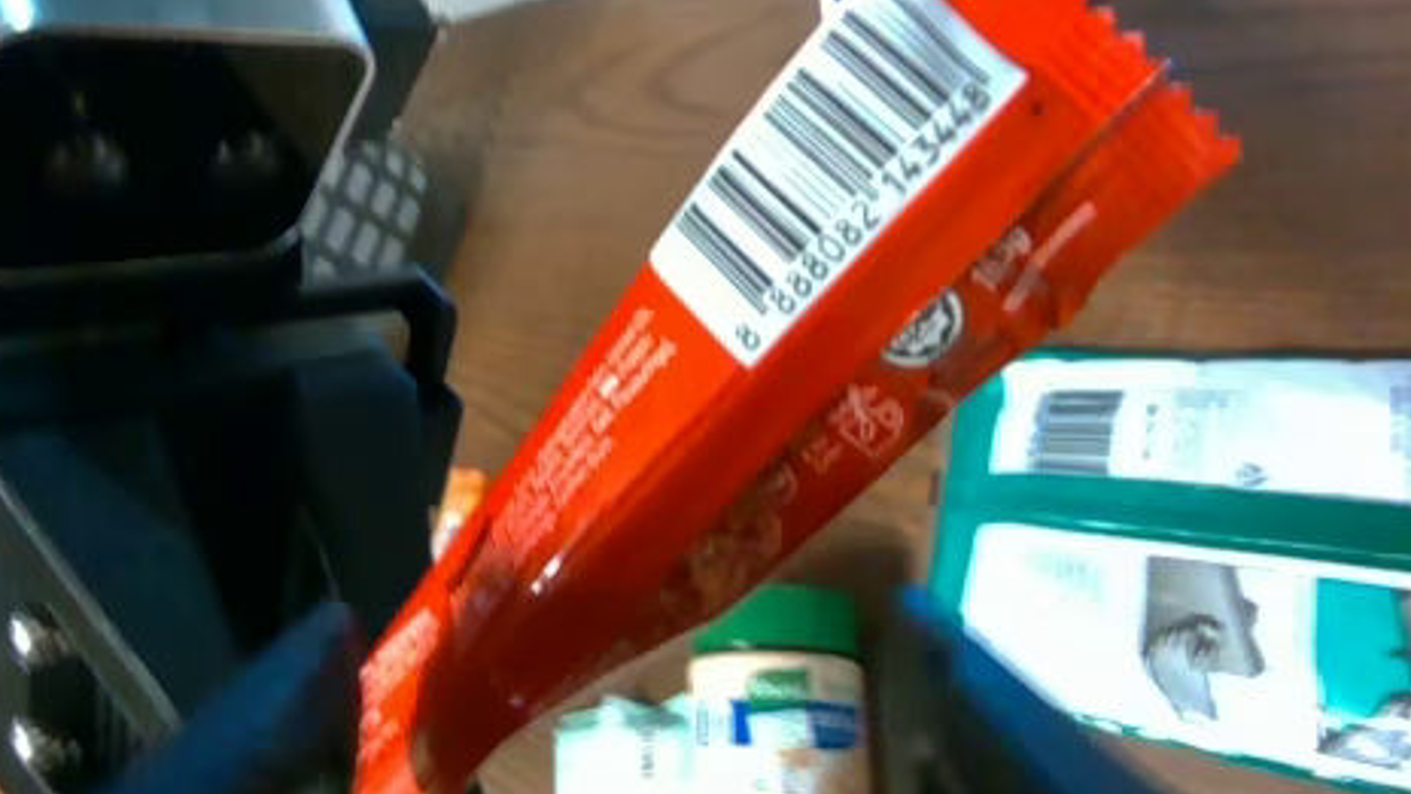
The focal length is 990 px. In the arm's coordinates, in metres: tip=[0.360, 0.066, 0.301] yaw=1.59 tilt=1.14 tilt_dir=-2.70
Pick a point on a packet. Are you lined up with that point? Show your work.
Packet: at (959, 80)
Going straight down, the gripper lands at: (599, 680)
Gap right in the image: about 0.050 m
Gap up in the image: about 0.035 m
Image right, in the arm's axes = (cos(yaw), sin(yaw)) = (cos(1.59), sin(1.59)) = (-0.019, 1.000)
Image up, in the arm's axes = (-sin(yaw), cos(yaw)) = (-1.000, -0.019)
Move = gap right * image right + gap up * image up = 0.050 * (-0.019, 1.000) + 0.035 * (-1.000, -0.019) = (-0.036, 0.049) m
Goal = tip + move = (0.360, 0.066) + (-0.036, 0.049) = (0.324, 0.115) m
Length of the move = sqrt((-0.036)^2 + 0.049^2) = 0.061 m
Lined up (within 0.02 m)? 0.061 >= 0.02, so no
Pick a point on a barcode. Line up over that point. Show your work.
Barcode: at (1074, 424)
Going straight down, the gripper lands at: (599, 680)
Gap right in the image: about -0.025 m, after correcting for the viewing angle (in raw pixels, the point is right of the landing spot)
Gap up in the image: about 0.140 m
Image right, in the arm's axes = (cos(yaw), sin(yaw)) = (cos(1.59), sin(1.59)) = (-0.019, 1.000)
Image up, in the arm's axes = (-sin(yaw), cos(yaw)) = (-1.000, -0.019)
Move = gap right * image right + gap up * image up = -0.025 * (-0.019, 1.000) + 0.140 * (-1.000, -0.019) = (-0.140, -0.028) m
Goal = tip + move = (0.360, 0.066) + (-0.140, -0.028) = (0.220, 0.038) m
Length of the move = sqrt((-0.140)^2 + (-0.028)^2) = 0.143 m
Lined up before the move (within 0.02 m)? 0.143 >= 0.02, so no
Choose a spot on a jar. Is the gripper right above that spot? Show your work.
Jar: at (776, 655)
Going straight down, the gripper lands at: (599, 680)
Gap right in the image: about -0.136 m, after correcting for the viewing angle (in raw pixels, the point is right of the landing spot)
Gap up in the image: about 0.064 m
Image right, in the arm's axes = (cos(yaw), sin(yaw)) = (cos(1.59), sin(1.59)) = (-0.019, 1.000)
Image up, in the arm's axes = (-sin(yaw), cos(yaw)) = (-1.000, -0.019)
Move = gap right * image right + gap up * image up = -0.136 * (-0.019, 1.000) + 0.064 * (-1.000, -0.019) = (-0.061, -0.137) m
Goal = tip + move = (0.360, 0.066) + (-0.061, -0.137) = (0.299, -0.071) m
Length of the move = sqrt((-0.061)^2 + (-0.137)^2) = 0.150 m
Lined up (within 0.02 m)? 0.150 >= 0.02, so no
